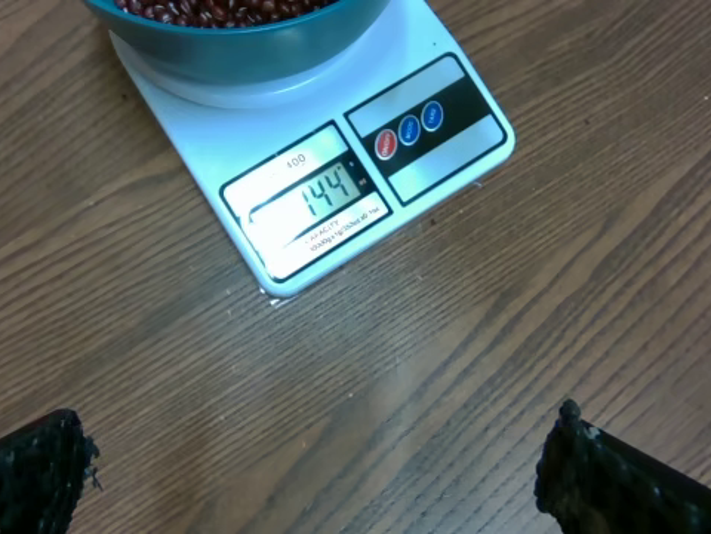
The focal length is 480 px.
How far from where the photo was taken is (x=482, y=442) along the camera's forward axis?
23.8 cm

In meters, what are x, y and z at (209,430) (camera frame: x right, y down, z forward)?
(-0.071, 0.079, 0.227)

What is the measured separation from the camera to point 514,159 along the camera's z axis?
0.874 feet

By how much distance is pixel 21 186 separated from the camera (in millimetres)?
242

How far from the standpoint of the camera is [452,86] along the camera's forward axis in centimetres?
25.0

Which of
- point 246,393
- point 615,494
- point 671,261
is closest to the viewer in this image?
point 615,494

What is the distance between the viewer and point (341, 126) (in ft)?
0.788

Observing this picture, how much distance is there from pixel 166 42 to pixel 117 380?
0.515 feet

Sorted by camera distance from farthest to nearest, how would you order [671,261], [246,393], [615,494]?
1. [671,261]
2. [246,393]
3. [615,494]

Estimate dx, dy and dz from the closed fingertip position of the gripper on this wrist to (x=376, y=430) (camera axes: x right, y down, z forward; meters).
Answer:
(0.017, 0.045, 0.140)

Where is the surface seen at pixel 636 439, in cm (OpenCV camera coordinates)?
(13.8, 8.5, 24.5)

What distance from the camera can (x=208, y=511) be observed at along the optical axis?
221 millimetres

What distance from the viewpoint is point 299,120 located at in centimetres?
23.8

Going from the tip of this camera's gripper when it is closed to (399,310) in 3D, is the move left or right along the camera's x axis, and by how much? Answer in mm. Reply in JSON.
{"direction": "right", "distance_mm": 29}

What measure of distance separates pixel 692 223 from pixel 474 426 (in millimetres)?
161

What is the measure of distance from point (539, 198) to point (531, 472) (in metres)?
0.139

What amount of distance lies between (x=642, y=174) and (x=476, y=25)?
0.124 meters

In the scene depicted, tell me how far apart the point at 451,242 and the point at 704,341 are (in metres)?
0.139

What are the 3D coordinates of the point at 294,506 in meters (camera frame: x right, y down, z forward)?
(-0.029, 0.113, 0.225)

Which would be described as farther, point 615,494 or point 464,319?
point 464,319

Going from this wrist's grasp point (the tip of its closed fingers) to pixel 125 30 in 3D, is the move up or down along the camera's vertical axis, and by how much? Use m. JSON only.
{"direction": "up", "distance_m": 0.119}

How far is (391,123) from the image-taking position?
244 millimetres

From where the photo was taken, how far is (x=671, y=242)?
0.265 meters

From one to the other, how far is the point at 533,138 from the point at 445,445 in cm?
16.9

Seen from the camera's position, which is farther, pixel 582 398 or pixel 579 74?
pixel 579 74

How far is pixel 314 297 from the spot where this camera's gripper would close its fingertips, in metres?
0.151
